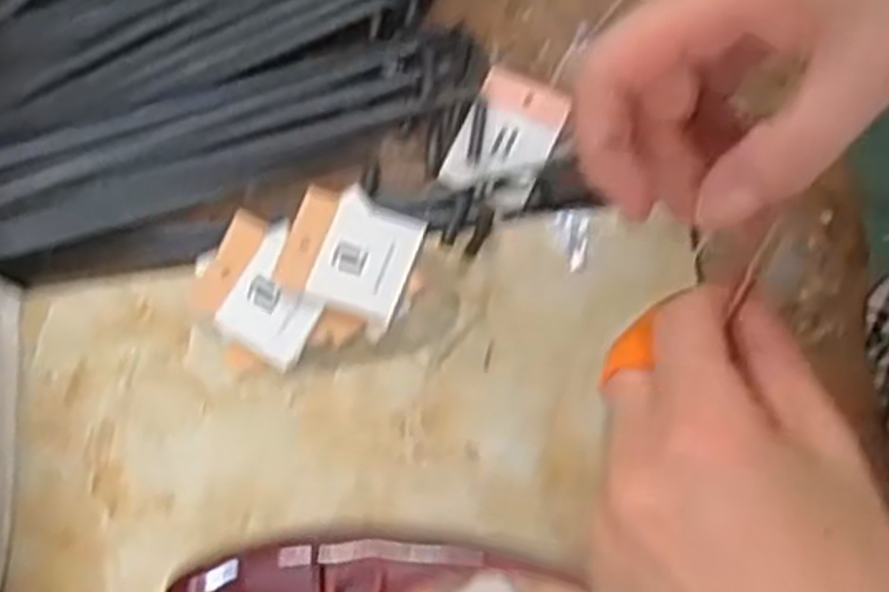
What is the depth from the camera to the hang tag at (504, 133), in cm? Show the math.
Opposite edges: (518, 72), (458, 188)
Actual size parallel to the image plane ≈ 5.4 cm
Apparent size = √((518 - 458)² + (188 - 72)²) = 131 px
Focal length ≈ 1050 px
Depth = focal length × actual size / apparent size = 1050 × 5.4 / 131 = 43.3 cm
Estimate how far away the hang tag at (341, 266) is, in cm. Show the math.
Opposite edges: (290, 227), (409, 280)
Actual size parallel to the image plane ≈ 5.3 cm
Apparent size = √((409 - 290)² + (280 - 227)²) = 130 px
Depth = focal length × actual size / apparent size = 1050 × 5.3 / 130 = 42.8 cm
